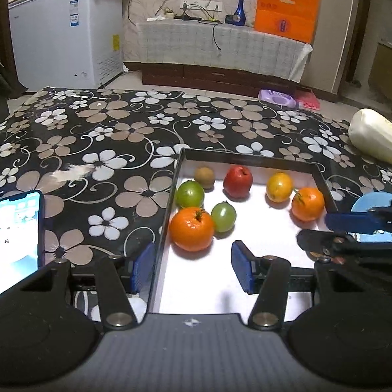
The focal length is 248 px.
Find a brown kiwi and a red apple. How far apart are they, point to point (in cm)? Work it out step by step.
Brown kiwi: at (204, 177), depth: about 29.0 cm
Red apple: at (238, 181), depth: about 27.4 cm
Gap across the image: about 3.7 cm
Depth gap = 29.0 - 27.4 = 1.6 cm
Straight-line distance = sqrt(gap across the image^2 + depth gap^2) = sqrt(3.7^2 + 1.6^2) = 4.0 cm
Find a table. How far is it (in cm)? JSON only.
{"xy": [114, 152], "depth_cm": 34.9}
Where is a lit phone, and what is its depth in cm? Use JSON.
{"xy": [16, 239], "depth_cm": 21.2}
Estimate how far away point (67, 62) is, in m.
1.471
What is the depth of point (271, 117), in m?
0.472
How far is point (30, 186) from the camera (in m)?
0.285
